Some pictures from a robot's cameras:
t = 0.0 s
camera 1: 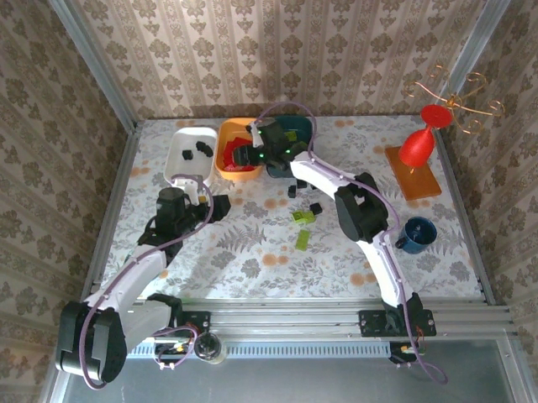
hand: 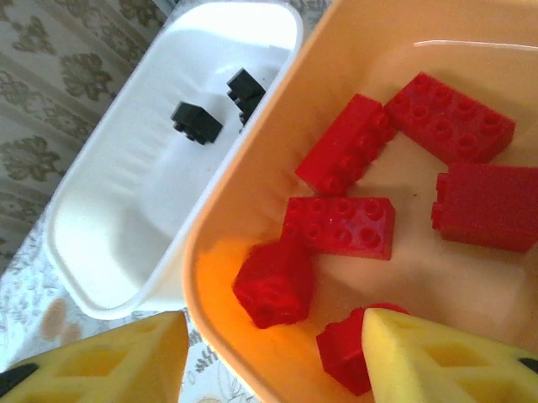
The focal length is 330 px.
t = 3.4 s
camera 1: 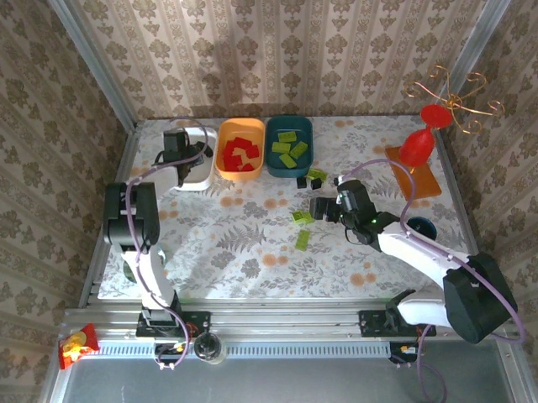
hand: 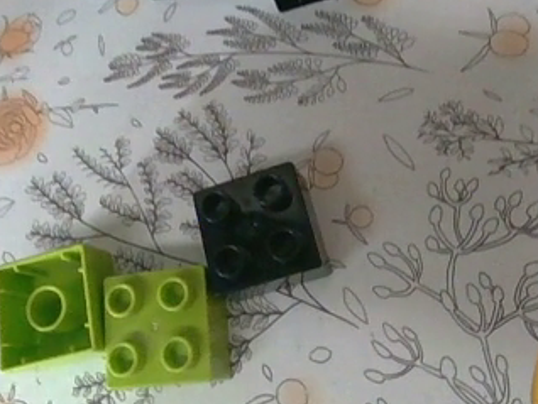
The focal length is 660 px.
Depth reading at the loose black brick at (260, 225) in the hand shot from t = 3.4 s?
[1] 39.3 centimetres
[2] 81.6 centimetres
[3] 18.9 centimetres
[3] 18.9 centimetres
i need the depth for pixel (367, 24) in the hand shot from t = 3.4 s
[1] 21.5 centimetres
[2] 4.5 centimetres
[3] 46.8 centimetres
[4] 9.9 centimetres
[1] 21.5 centimetres
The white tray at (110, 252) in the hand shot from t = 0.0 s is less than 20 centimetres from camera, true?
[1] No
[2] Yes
[1] No
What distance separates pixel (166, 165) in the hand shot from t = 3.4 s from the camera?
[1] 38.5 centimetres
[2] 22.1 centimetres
[2] 22.1 centimetres
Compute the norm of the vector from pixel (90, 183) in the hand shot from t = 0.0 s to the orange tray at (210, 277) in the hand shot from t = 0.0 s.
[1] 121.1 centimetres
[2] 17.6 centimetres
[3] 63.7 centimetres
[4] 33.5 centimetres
[2] 17.6 centimetres
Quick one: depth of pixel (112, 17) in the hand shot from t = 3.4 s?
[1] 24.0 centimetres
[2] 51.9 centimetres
[1] 24.0 centimetres
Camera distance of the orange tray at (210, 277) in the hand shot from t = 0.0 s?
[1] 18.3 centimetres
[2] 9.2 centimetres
[1] 18.3 centimetres
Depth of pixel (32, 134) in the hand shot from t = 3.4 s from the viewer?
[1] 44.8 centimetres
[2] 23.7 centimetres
[2] 23.7 centimetres
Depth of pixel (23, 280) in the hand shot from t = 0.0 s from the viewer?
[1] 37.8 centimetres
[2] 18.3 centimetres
[1] 37.8 centimetres
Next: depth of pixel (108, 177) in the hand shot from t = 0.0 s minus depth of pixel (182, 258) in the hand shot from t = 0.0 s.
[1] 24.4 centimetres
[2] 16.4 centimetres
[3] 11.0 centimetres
[3] 11.0 centimetres
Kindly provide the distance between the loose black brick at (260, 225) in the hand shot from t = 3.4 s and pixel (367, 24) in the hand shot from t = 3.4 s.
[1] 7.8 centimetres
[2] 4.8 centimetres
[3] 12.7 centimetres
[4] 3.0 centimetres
[1] 7.8 centimetres
